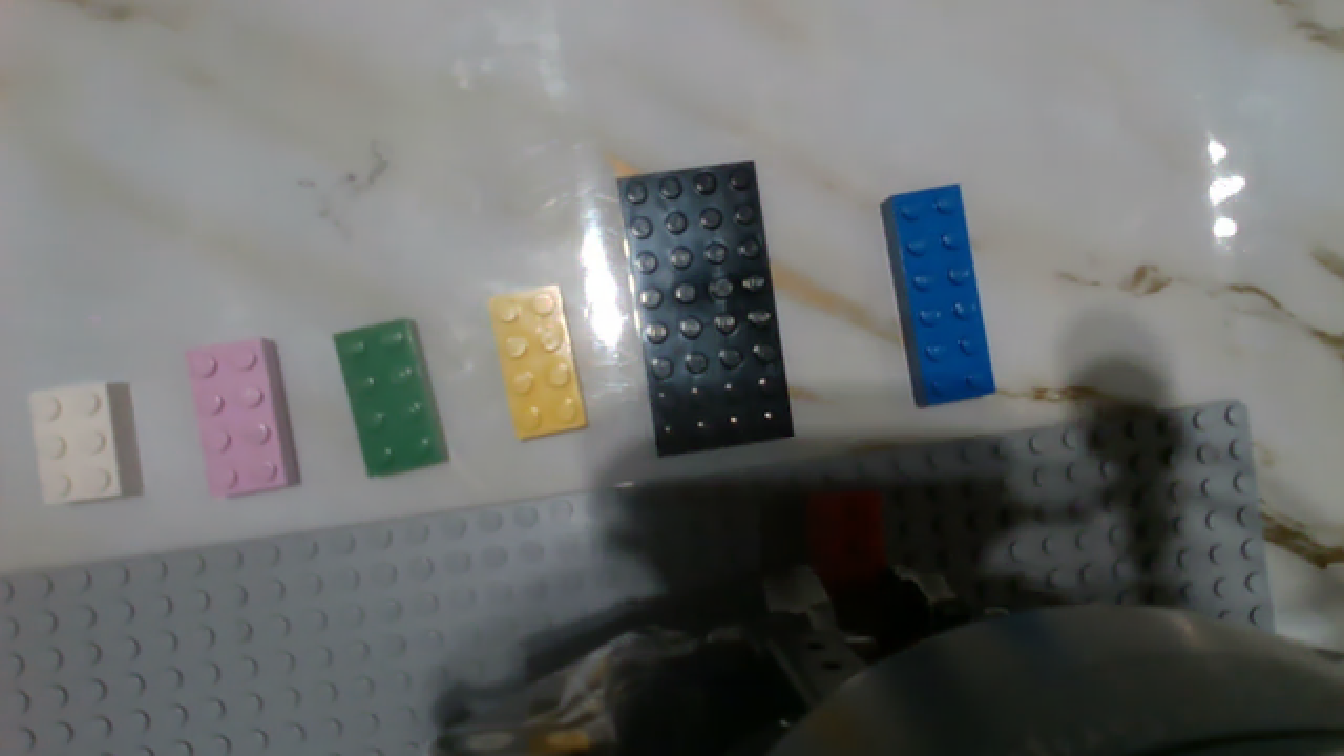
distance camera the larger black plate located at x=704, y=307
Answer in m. 0.217 metres.
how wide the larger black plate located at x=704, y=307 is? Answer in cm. Something like 3.1 centimetres.
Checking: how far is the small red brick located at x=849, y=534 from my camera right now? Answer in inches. Roughly 8.4 inches.
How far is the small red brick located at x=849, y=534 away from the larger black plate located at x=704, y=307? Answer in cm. They're about 6.1 centimetres apart.
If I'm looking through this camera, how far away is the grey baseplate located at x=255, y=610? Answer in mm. Around 211 millimetres.
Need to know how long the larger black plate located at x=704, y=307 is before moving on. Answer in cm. I'd say 6.4 centimetres.
